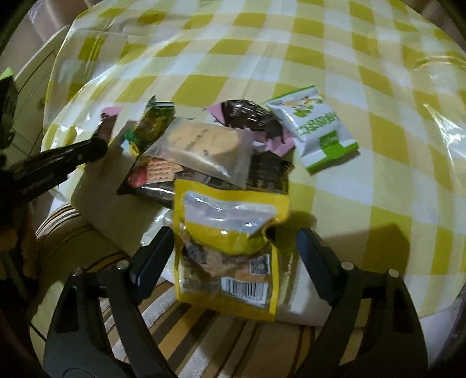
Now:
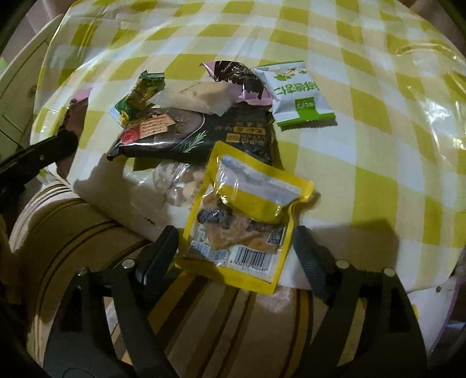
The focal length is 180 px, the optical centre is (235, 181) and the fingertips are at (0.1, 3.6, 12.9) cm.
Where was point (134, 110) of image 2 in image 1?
[144, 141]
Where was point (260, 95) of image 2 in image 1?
[282, 138]
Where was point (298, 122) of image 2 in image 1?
[325, 163]
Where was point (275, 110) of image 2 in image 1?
[302, 153]
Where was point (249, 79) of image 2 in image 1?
[266, 122]
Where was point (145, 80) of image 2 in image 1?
[153, 110]
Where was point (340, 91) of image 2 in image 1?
[359, 118]
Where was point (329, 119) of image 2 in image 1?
[352, 150]
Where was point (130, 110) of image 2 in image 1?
[139, 142]
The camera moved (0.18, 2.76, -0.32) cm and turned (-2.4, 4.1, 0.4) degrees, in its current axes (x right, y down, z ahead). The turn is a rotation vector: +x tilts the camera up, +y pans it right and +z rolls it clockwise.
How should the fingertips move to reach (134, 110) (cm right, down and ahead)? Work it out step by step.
Match in image 1: (144, 141)
Lens distortion: too large to triangulate
Depth ≈ 15.0 cm
Right of the camera ≈ -10.1 cm
Down from the camera ≈ -7.2 cm
Offset = (right, down, depth) − fingertips = (-10.1, -7.2, 15.0) − (0.1, 3.6, 12.9) = (-10.2, -10.8, 2.1) cm
Would the fingertips close on that exact spot? no
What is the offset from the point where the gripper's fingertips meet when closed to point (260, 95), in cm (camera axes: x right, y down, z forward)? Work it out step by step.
Match in image 1: (282, 138)
Lens distortion: too large to triangulate
Depth ≈ 13.8 cm
Right of the camera ≈ 2.1 cm
Down from the camera ≈ -7.2 cm
Offset = (right, down, depth) − fingertips = (2.1, -7.2, 13.8) − (0.1, 3.6, 12.9) = (2.0, -10.8, 0.9) cm
Would the fingertips close on that exact spot? no
